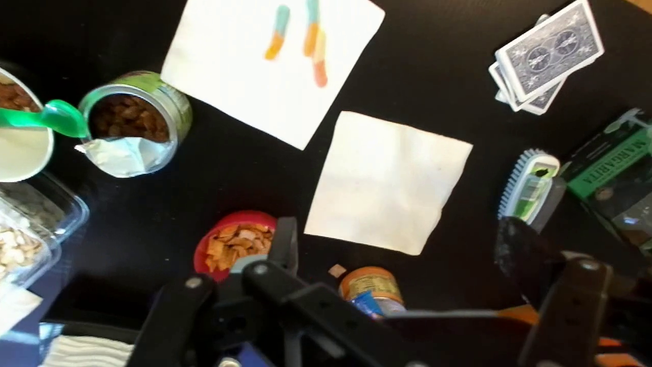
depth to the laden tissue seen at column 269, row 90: 0.397 m
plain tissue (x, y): column 388, row 183
